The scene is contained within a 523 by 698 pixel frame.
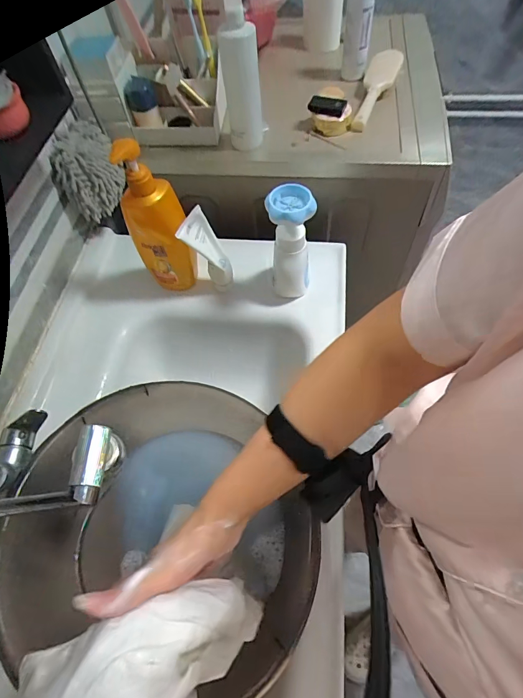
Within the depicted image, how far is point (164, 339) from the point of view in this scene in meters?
0.680

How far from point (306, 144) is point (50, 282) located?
0.507 m

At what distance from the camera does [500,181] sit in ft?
6.608

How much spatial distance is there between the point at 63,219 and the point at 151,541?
1.834 feet

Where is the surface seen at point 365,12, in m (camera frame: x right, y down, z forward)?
(0.186, -0.603, 0.672)

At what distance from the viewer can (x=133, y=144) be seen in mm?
475

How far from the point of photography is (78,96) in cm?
60.7

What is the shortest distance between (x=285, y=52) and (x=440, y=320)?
32.16 inches

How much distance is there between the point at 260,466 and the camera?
0.327 meters

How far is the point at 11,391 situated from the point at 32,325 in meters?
0.109

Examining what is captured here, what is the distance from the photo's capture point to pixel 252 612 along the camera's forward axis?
0.427 meters

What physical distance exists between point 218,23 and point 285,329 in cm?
53.8

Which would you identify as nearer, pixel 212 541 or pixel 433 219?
pixel 212 541

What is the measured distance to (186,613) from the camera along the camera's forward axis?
292 mm

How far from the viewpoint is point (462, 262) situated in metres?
0.242

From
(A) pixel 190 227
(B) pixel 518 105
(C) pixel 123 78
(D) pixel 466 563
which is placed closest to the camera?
(D) pixel 466 563

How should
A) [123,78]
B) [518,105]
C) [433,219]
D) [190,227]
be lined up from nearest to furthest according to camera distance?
[190,227]
[123,78]
[433,219]
[518,105]

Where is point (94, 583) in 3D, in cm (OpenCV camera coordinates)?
(-22.7, 31.8, 51.0)

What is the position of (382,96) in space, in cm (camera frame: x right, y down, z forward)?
(22.9, -47.7, 70.8)

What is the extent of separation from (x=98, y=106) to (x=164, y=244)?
0.272 metres

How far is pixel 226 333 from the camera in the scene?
2.254ft

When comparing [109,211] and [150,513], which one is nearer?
[150,513]

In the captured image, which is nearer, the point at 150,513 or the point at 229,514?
the point at 229,514
